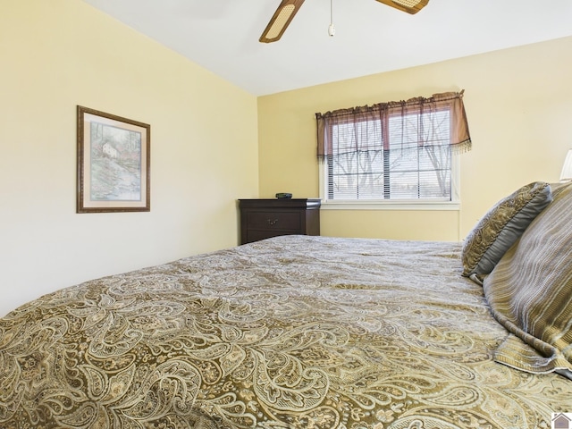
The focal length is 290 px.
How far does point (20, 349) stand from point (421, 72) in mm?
3831

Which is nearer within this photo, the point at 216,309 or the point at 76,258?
the point at 216,309

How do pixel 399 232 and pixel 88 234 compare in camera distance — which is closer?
pixel 88 234

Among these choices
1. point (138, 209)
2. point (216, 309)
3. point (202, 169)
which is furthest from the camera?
point (202, 169)

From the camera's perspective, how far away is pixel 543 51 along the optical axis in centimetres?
281

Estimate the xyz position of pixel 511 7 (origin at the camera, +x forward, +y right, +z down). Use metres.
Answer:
(2.30, 1.76, -1.61)

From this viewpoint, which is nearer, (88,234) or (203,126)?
(88,234)

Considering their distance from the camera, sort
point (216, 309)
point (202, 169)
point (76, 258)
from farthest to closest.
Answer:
point (202, 169), point (76, 258), point (216, 309)

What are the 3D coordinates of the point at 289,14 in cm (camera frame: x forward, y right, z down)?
(190, 2, -129)

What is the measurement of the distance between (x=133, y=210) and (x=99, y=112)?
81 centimetres

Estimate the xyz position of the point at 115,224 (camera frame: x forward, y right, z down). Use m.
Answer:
(2.44, -1.41, 0.09)

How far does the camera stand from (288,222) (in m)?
3.45

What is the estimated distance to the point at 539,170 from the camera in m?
2.83

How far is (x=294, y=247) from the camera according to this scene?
1.96 metres

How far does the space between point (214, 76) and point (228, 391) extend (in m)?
3.59

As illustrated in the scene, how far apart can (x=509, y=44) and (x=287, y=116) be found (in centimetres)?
245

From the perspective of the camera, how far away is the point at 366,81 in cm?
352

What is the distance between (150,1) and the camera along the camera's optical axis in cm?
221

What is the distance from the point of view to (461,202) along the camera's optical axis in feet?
10.2

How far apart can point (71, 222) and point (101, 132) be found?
72 centimetres

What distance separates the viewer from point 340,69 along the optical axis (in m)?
3.35

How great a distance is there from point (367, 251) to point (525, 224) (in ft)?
2.70

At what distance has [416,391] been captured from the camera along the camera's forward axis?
18.4 inches
